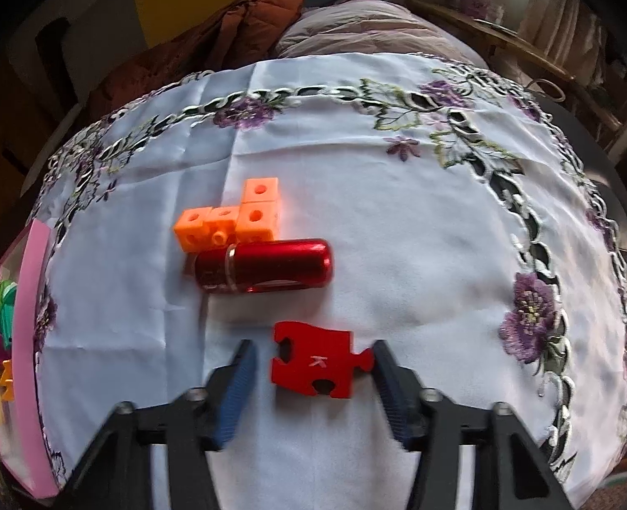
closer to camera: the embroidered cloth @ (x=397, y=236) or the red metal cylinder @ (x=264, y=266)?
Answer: red metal cylinder
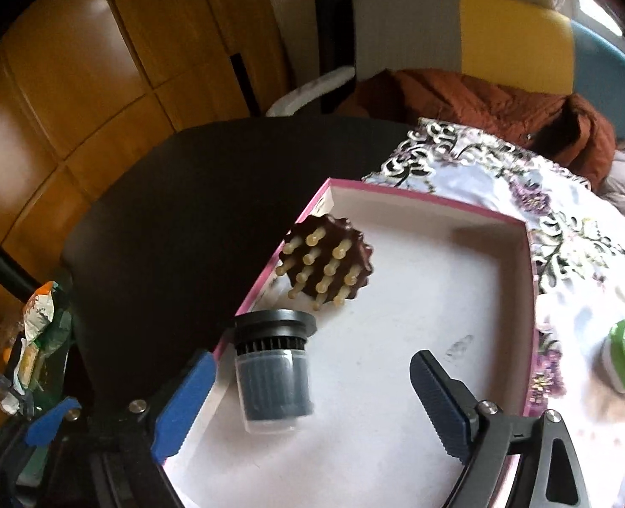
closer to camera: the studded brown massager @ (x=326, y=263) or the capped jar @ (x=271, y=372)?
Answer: capped jar
